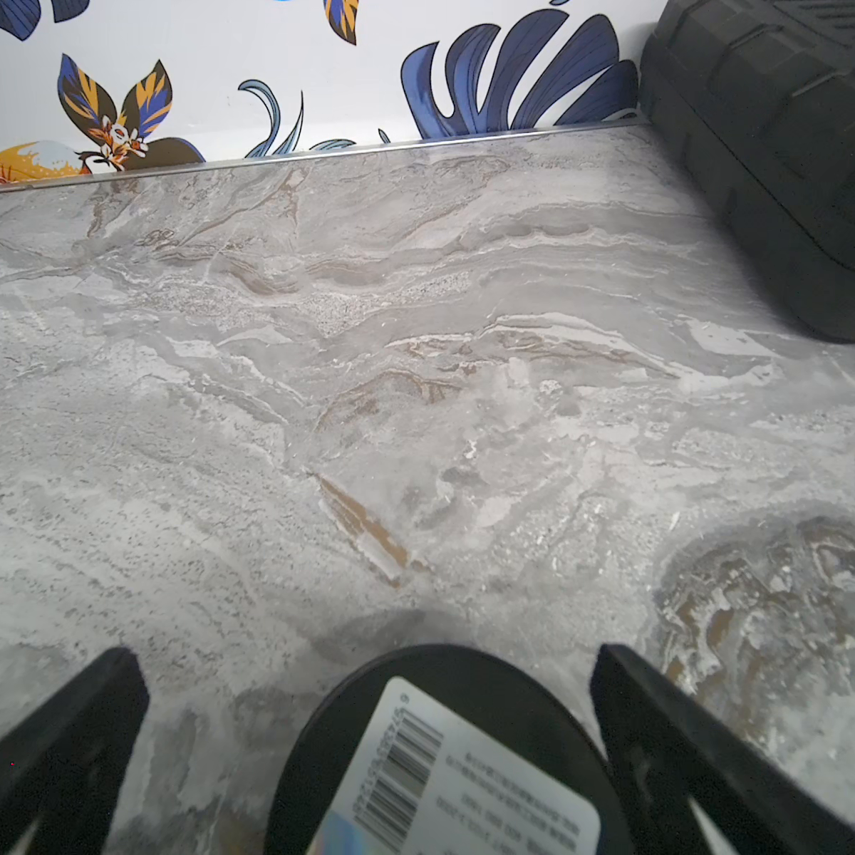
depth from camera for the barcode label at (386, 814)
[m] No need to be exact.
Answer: 0.11 m
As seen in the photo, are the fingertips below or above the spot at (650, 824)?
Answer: above
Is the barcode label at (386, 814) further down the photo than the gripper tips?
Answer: yes
